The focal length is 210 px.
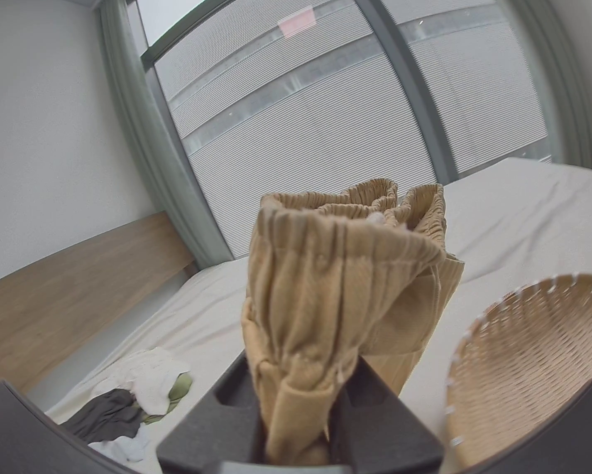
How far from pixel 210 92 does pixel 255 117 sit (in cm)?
35.9

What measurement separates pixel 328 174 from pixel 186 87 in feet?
3.573

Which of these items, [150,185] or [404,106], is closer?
[404,106]

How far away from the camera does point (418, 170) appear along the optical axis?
101.4 centimetres

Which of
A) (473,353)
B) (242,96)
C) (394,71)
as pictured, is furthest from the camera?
(242,96)

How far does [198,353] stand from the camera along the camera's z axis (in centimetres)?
53.6

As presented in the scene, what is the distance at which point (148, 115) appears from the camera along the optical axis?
3.362 ft

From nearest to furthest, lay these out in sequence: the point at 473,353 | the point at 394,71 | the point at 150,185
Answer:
the point at 473,353
the point at 394,71
the point at 150,185

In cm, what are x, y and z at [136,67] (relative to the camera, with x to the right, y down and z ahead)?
(-105.8, -107.4, 93.8)

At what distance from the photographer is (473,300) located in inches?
12.23

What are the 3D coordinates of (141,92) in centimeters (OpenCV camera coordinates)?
(-97.9, -87.0, 98.1)

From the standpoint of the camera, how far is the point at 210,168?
1.267m

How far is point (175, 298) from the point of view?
105.1 cm

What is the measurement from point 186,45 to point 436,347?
72.98 inches

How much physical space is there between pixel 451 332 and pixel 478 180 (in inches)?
31.47

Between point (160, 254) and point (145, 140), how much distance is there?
2.332 ft

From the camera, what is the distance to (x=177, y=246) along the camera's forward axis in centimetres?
129.1

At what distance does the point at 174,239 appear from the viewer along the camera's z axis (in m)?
1.280

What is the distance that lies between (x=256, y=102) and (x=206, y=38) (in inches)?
23.62

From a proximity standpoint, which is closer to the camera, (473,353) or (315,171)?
(473,353)

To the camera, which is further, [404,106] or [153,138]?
[153,138]

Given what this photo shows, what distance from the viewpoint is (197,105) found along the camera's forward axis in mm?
1138

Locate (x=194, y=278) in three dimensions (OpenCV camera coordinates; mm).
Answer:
(-624, 264, 1258)
